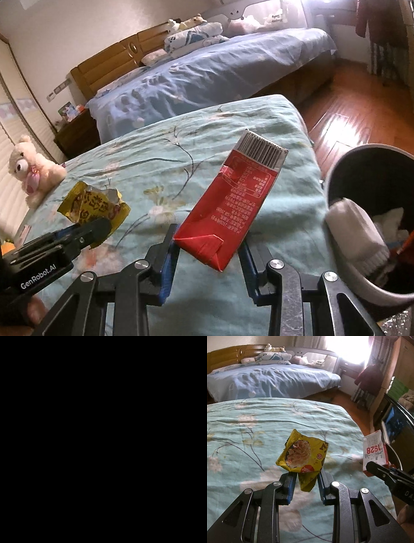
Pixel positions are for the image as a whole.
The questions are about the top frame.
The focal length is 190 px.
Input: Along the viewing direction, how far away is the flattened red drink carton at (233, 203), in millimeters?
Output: 102 mm
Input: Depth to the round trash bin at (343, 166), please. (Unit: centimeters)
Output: 18.4 cm
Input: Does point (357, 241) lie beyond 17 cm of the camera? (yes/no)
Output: No
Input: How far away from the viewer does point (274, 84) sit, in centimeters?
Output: 82.3 cm
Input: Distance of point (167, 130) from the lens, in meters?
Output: 0.356 m
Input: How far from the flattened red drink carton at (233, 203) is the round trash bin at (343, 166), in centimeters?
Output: 17.3 cm
